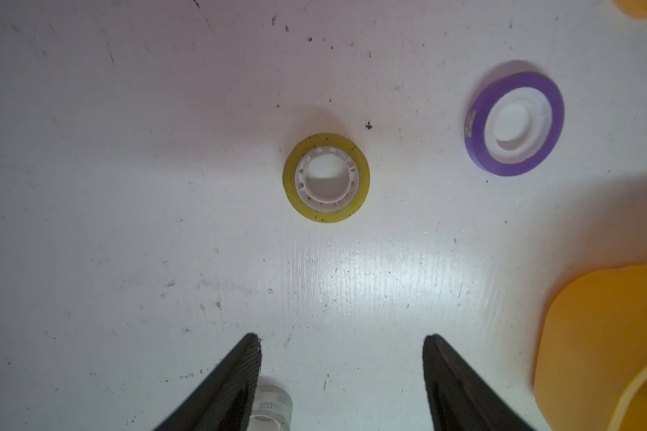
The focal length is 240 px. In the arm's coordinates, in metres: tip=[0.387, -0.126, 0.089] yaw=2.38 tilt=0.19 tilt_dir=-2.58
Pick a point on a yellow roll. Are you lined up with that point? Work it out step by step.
Yellow roll: at (326, 178)
Spot straight below the gripper: (334, 256)
Offset right in the image ≈ -0.004 m
Offset up in the image ≈ 0.052 m
Image right, in the arm's axes = (cos(yaw), sin(yaw)) = (cos(2.38), sin(2.38)) = (-0.724, 0.690)
Image up, in the arm's axes = (-sin(yaw), cos(yaw)) = (-0.690, -0.724)
Move = offset right × image right + offset up × image up = -0.004 × (-0.724, 0.690) + 0.052 × (-0.690, -0.724) = (-0.033, -0.040) m
Target = tip + move = (0.387, -0.126) + (-0.033, -0.040) = (0.354, -0.166) m
Length of the move = √((-0.033)² + (-0.040)²) = 0.052 m
Lined up (within 0.02 m)? 0.052 ≥ 0.02, so no
